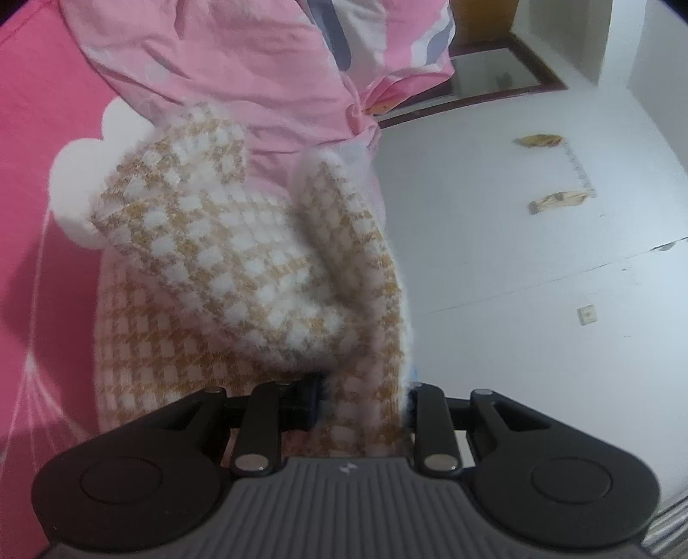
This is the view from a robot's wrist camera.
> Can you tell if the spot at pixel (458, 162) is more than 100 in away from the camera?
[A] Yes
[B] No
[B] No
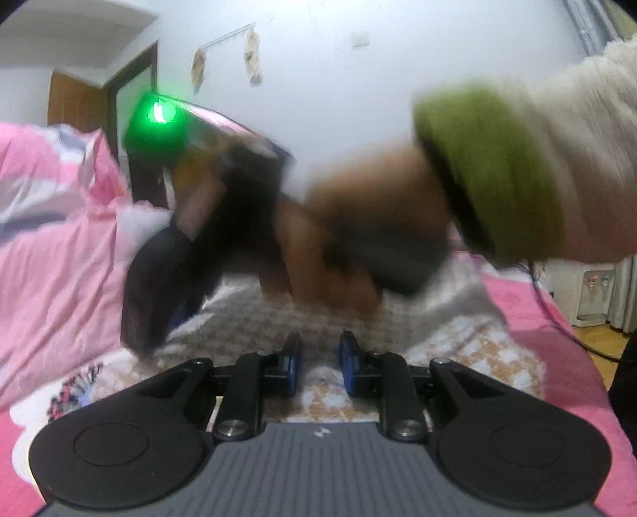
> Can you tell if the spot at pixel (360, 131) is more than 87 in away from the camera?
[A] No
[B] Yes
[A] No
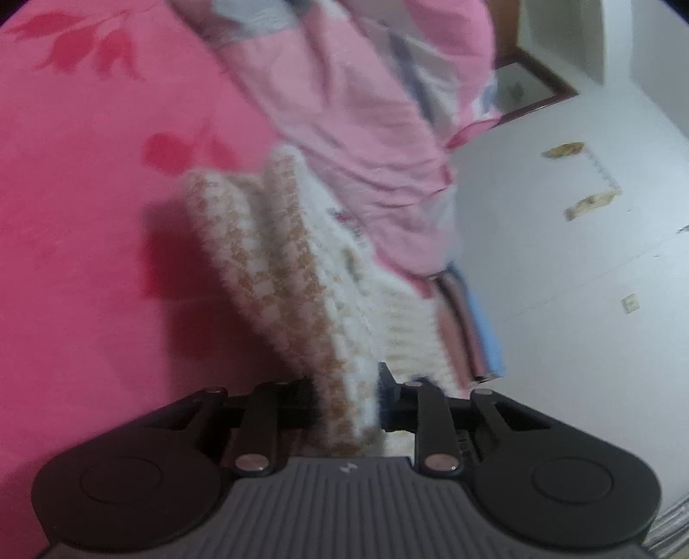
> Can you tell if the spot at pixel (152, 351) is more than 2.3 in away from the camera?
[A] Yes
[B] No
[A] Yes
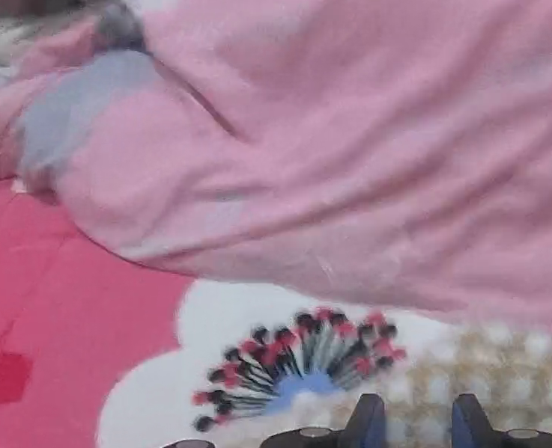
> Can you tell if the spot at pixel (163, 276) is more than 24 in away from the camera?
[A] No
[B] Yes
[A] No
